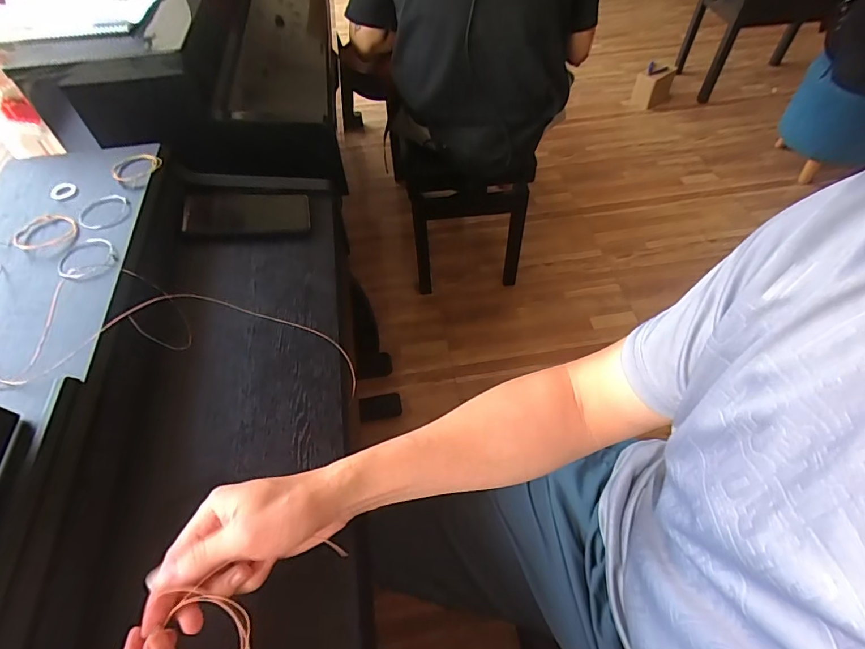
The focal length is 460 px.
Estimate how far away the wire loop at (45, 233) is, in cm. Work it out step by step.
Edge pixels: (20, 250), (75, 220)
Real span ≈ 6.9 cm
Span in the image = √((75 − 20)² + (250 − 220)²) = 63 px
Distance from the camera = focal length × real span / span in the image = 460 × 6.9 / 63 = 50.4 cm
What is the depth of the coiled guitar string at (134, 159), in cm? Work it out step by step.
Edge pixels: (112, 173), (162, 160)
Real span ≈ 6.4 cm
Span in the image = √((162 − 112)² + (173 − 160)²) = 52 px
Distance from the camera = focal length × real span / span in the image = 460 × 6.4 / 52 = 56.6 cm
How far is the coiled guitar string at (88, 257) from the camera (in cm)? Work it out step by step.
Edge pixels: (57, 268), (117, 252)
Real span ≈ 6.5 cm
Span in the image = √((117 − 57)² + (268 − 252)²) = 62 px
Distance from the camera = focal length × real span / span in the image = 460 × 6.5 / 62 = 48.2 cm
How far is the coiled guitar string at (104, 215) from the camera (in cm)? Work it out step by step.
Edge pixels: (78, 223), (130, 203)
Real span ≈ 6.3 cm
Span in the image = √((130 − 78)² + (223 − 203)²) = 56 px
Distance from the camera = focal length × real span / span in the image = 460 × 6.3 / 56 = 51.8 cm
